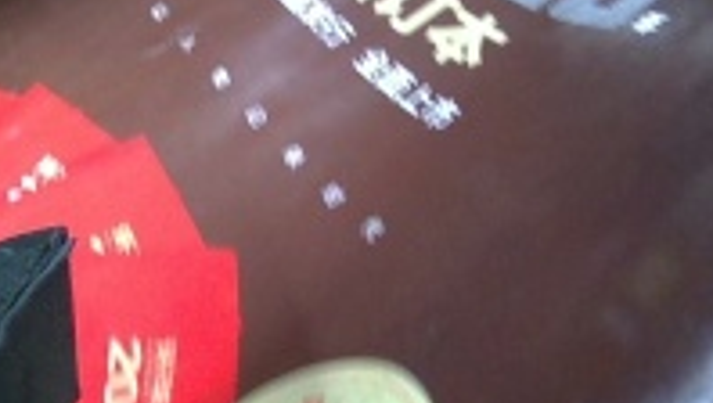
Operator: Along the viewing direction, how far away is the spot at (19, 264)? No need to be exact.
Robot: 8cm
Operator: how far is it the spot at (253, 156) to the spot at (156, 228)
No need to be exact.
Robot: 2cm
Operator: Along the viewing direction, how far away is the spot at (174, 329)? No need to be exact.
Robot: 13cm
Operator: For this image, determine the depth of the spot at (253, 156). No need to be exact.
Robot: 14cm
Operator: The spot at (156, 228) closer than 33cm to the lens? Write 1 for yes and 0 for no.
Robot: 1
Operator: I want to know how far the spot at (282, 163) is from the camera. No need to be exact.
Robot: 14cm
